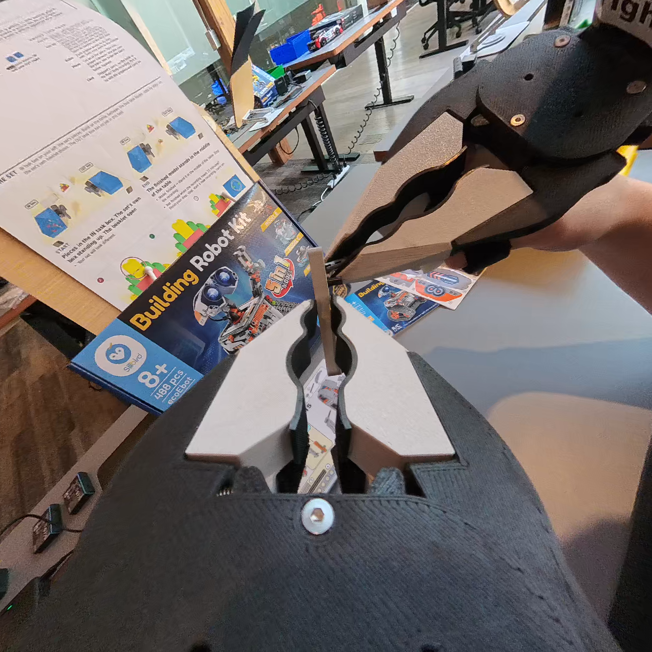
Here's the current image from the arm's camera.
Q: What is the range offset of the point at [355, 106] behind the point at [10, 302] in centimeters? Reply in plain English.
A: I'd say 214.0 centimetres.
Q: What is the range offset of the point at [9, 129] behind the point at [285, 363] in centimeters? Reply in plain English.
A: I'd say 21.0 centimetres.
Q: What is the range offset of the point at [306, 242] behind the point at [641, 422] in centimeters? Reply in plain English.
A: I'd say 16.5 centimetres.
Q: How much distance separates the camera from the point at [403, 20] in centimeters? Reply in plain English.
A: The point at [403, 20] sits about 480.8 centimetres away.
